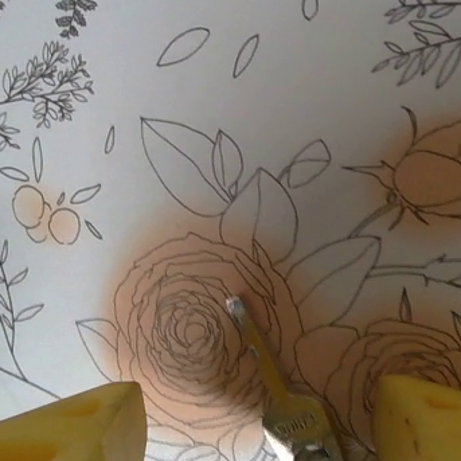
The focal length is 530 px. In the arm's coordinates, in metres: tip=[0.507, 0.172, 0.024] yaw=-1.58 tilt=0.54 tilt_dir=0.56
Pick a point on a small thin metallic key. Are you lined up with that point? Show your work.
Small thin metallic key: pixel (277, 398)
Spot straight below the gripper: (272, 389)
Error right in the image ≈ 0.001 m
Error up in the image ≈ -0.002 m
Image right, in the arm's axes = (cos(yaw), sin(yaw)) = (cos(-1.58), sin(-1.58)) = (-0.009, -1.000)
Image up, in the arm's axes = (-sin(yaw), cos(yaw)) = (1.000, -0.009)
Move = error right · image right + error up · image up = 0.001 · (-0.009, -1.000) + (-0.002) · (1.000, -0.009) = (-0.002, -0.001) m
Goal = tip + move = (0.507, 0.172) + (-0.002, -0.001) = (0.505, 0.171) m
Length of the move = √((-0.002)² + (-0.001)²) = 0.002 m
Lined up (within 0.02 m)? 0.002 < 0.02, so yes
